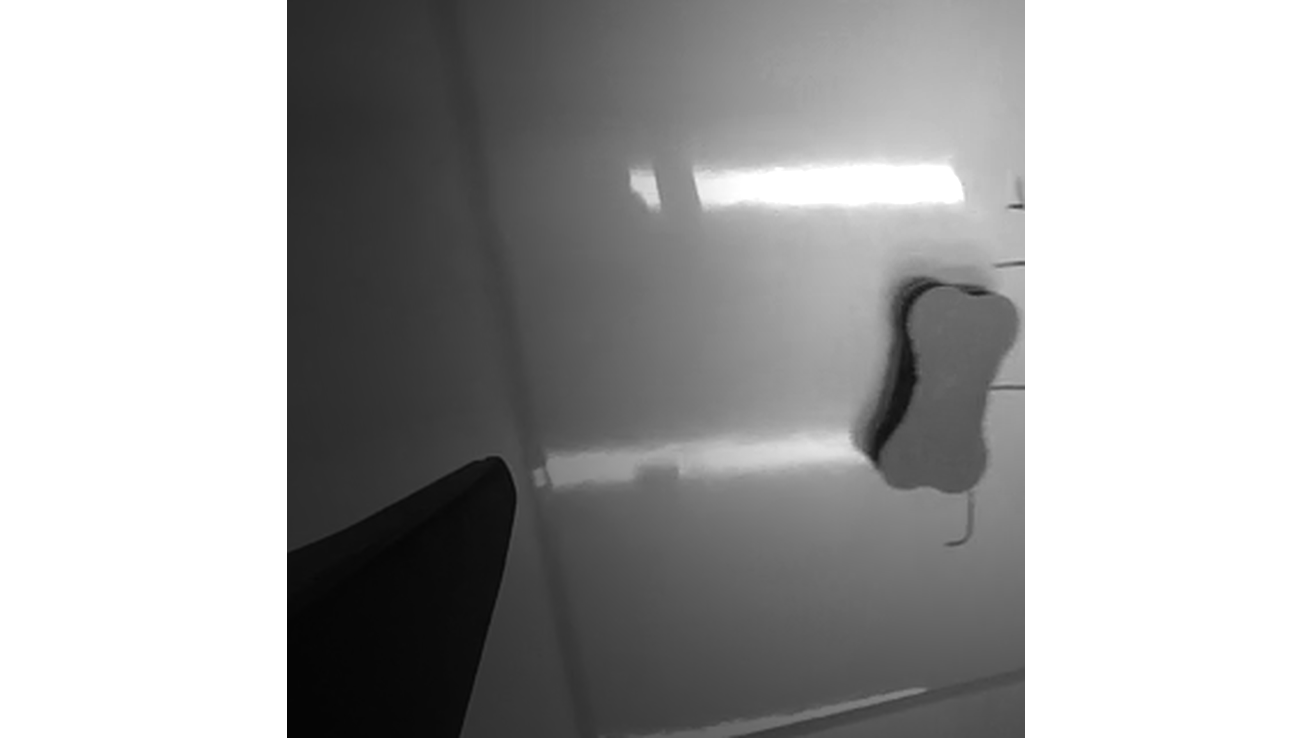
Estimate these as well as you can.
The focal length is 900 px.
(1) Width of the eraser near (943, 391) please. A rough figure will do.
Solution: 4 cm.
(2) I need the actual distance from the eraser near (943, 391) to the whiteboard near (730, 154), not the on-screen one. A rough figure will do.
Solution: 11 cm.
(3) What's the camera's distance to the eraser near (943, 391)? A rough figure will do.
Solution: 31 cm.
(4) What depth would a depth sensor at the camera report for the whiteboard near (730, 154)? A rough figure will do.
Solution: 29 cm.
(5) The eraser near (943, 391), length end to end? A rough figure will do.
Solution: 7 cm.
